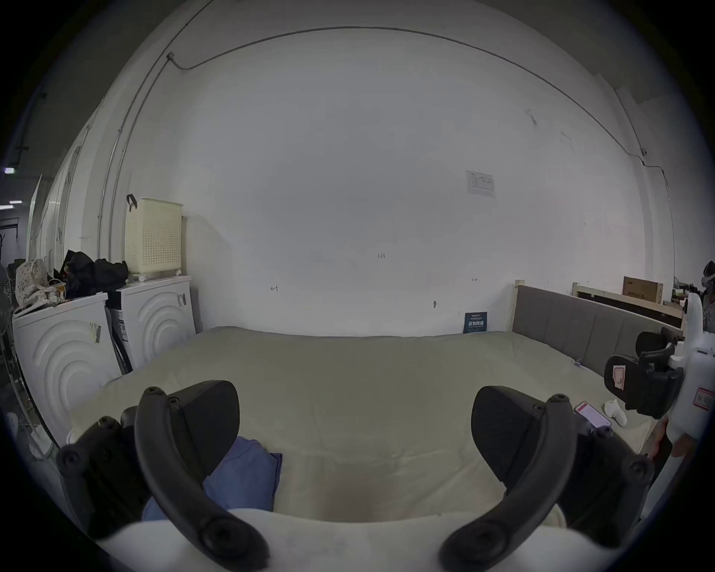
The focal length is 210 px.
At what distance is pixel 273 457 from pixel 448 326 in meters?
1.194

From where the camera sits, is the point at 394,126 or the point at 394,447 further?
the point at 394,126

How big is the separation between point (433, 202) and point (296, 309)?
3.431ft

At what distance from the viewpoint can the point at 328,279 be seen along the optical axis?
3.972 feet

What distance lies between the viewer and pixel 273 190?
113.3 cm

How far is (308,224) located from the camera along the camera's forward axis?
1.167 meters

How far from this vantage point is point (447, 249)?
1.193 meters

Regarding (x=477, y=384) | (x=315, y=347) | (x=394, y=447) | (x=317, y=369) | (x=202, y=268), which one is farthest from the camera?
(x=202, y=268)

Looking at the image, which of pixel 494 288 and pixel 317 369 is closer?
pixel 317 369

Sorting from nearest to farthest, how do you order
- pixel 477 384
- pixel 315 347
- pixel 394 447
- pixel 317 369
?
1. pixel 394 447
2. pixel 477 384
3. pixel 317 369
4. pixel 315 347

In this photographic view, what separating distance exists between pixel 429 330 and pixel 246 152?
5.441 feet

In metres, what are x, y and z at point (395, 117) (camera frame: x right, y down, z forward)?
(0.241, -1.096, 1.063)

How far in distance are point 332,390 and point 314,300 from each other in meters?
0.650

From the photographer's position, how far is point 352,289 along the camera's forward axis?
3.999 feet

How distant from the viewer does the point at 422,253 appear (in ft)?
3.920

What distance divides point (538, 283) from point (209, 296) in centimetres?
239.2

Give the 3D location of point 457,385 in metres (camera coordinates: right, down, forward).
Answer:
(0.359, 0.360, 0.661)

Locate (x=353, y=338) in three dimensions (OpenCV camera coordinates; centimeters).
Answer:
(-2.8, 29.1, 116.7)

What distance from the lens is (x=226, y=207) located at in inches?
44.96

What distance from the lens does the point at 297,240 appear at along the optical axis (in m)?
1.179

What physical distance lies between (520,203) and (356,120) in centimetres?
125.5

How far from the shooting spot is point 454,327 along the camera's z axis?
125.5 centimetres
